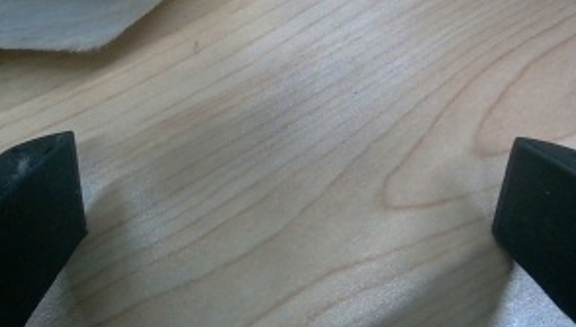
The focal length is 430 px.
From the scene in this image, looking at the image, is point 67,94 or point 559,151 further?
point 67,94

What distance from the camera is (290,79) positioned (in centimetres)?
11.2

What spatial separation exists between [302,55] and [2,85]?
80mm

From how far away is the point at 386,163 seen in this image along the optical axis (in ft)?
0.348

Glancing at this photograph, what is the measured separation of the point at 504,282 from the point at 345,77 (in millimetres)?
60

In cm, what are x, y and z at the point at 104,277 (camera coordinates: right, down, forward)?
(-4.0, 2.5, 9.1)

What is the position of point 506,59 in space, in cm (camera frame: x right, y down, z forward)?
(5.9, -2.9, 12.0)

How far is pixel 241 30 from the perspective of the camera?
4.58 inches

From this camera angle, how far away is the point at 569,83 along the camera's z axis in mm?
119

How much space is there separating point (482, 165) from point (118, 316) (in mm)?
91

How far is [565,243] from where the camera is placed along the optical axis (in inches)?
2.97

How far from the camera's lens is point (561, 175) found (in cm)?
7.5

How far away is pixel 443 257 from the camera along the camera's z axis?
9.9 centimetres

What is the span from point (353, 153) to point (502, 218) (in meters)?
0.034

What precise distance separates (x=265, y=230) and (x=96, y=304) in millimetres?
39

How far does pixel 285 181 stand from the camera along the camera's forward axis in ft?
0.335

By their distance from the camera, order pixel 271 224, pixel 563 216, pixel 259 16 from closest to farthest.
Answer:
pixel 563 216 < pixel 271 224 < pixel 259 16

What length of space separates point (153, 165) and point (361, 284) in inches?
2.15

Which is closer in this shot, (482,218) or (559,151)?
(559,151)

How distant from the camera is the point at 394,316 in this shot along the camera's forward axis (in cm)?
9.4

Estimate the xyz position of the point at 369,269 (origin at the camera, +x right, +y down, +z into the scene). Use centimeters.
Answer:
(1.7, 2.3, 9.7)

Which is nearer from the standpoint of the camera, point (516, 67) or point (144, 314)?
point (144, 314)

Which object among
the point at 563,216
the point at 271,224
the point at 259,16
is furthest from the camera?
the point at 259,16
